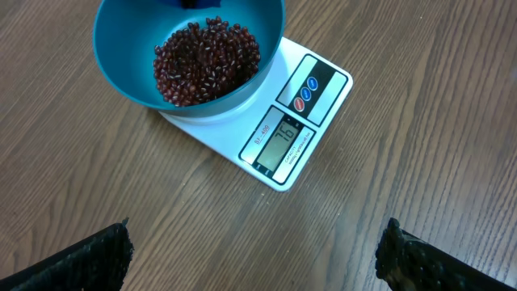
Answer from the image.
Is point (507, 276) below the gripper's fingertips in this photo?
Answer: yes
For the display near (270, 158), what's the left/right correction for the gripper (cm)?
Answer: 1.2 right
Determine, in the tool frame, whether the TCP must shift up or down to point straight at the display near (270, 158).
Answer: down
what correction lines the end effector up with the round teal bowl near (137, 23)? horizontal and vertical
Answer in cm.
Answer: 12.5 left; 6.7 up
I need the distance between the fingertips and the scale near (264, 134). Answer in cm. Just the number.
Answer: 18.7
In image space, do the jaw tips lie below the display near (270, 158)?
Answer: yes
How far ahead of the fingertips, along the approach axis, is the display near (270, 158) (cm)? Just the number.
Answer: 16.8
